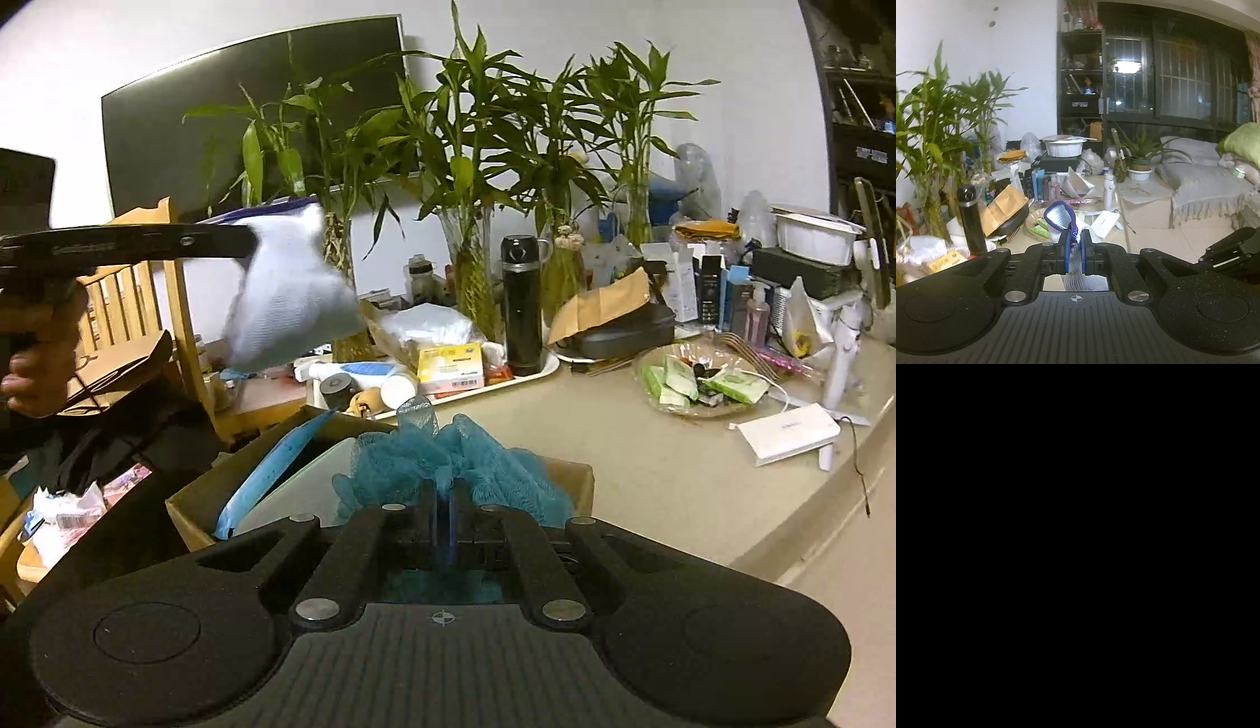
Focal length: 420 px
Prompt: If I'm looking through this camera, how far away is the cloth located at (291, 296)?
[1] 207 mm
[2] 123 mm
[3] 73 mm
Response: [1]

Prompt: If I'm looking through this camera, how far away is the white box located at (789, 431)?
[1] 815 mm
[2] 427 mm
[3] 224 mm
[4] 118 mm
Response: [2]

Prompt: If I'm looking through this camera, how far away is the beige table located at (644, 465)?
[1] 250 mm
[2] 488 mm
[3] 128 mm
Response: [2]

Prompt: If I'm looking through this camera, how far away is the spot at pixel (400, 113)?
[1] 877 mm
[2] 1315 mm
[3] 585 mm
Response: [3]

Prompt: If I'm looking through this camera, how far away is the black flask located at (520, 305)?
[1] 347 mm
[2] 683 mm
Response: [2]

